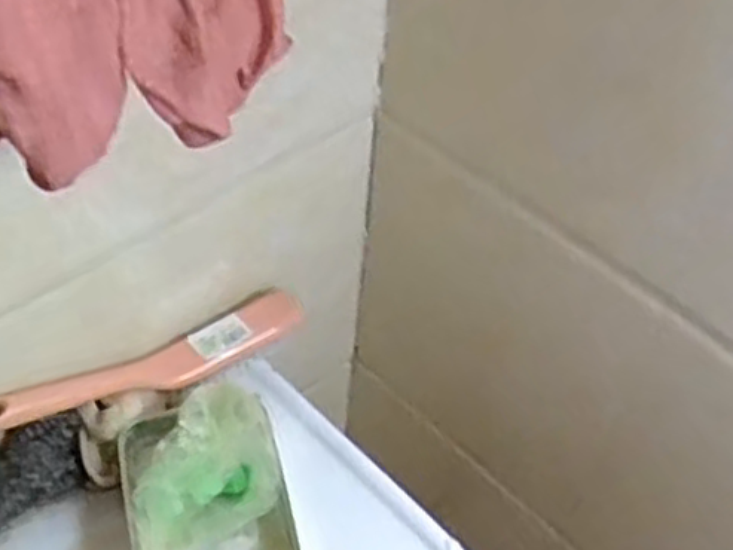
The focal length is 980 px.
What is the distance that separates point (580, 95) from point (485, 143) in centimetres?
8.6

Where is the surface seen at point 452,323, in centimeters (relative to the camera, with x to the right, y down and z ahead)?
(6.7, 3.8, 77.0)

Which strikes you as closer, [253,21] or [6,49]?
[6,49]

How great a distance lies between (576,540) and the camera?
80.0 centimetres

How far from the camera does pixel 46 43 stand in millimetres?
323

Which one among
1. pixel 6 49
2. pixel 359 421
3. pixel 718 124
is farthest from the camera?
pixel 359 421

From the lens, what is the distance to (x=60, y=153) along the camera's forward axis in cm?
34.8

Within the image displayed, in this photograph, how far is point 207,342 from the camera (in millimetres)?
677

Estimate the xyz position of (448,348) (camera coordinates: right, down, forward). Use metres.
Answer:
(0.066, 0.060, 0.795)

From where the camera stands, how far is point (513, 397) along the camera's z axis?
0.766m

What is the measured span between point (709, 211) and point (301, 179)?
11.06 inches

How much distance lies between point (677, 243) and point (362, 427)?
0.459m

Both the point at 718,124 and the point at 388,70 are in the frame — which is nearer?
the point at 718,124

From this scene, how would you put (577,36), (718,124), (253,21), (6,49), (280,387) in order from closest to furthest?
(6,49) → (253,21) → (718,124) → (577,36) → (280,387)

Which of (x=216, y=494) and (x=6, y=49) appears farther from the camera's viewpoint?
(x=216, y=494)

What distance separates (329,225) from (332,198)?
2.7 cm

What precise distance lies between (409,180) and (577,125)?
0.536 feet

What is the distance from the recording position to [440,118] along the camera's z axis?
2.109 ft

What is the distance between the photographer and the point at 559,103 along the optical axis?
571mm

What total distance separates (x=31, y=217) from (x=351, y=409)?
0.489 meters

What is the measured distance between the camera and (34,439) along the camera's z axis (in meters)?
0.609

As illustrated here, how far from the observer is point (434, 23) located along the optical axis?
1.986 ft

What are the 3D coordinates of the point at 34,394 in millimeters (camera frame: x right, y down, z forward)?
(-209, 76, 609)
